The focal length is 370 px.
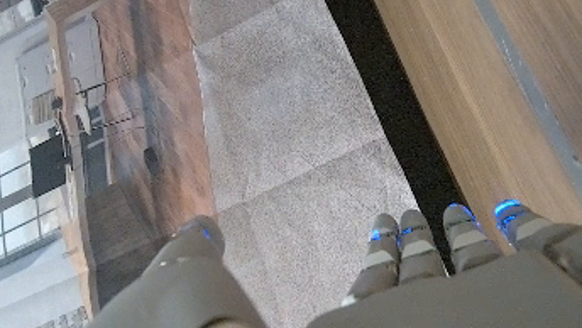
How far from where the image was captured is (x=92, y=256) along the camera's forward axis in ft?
1.72

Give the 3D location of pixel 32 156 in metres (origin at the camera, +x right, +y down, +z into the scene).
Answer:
(-0.383, -0.008, 0.593)

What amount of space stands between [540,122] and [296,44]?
35.8cm

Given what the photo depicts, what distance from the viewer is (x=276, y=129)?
501mm

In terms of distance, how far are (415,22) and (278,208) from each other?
0.25m

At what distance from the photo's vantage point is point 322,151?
0.48 meters

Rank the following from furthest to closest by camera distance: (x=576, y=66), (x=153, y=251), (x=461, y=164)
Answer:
(x=153, y=251), (x=461, y=164), (x=576, y=66)

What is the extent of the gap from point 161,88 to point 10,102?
262 millimetres

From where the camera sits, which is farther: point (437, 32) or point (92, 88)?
point (92, 88)

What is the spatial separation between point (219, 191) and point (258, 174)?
0.06m

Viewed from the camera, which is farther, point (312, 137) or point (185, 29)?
point (185, 29)

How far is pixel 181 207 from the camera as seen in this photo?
508mm

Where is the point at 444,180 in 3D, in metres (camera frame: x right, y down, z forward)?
(0.192, 0.019, 0.453)

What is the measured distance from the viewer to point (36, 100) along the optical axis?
0.62m

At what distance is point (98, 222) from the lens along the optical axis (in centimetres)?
53.4

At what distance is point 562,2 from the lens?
0.17 metres

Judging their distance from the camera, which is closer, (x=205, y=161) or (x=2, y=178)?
(x=205, y=161)

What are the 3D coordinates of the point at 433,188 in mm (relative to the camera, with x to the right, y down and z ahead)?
(177, 28, 449)

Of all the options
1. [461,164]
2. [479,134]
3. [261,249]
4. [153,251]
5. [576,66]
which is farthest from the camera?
[153,251]

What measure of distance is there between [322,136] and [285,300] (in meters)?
0.19

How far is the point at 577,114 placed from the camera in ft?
0.61

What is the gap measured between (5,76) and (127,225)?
33.8cm

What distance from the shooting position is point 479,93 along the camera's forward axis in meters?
0.30
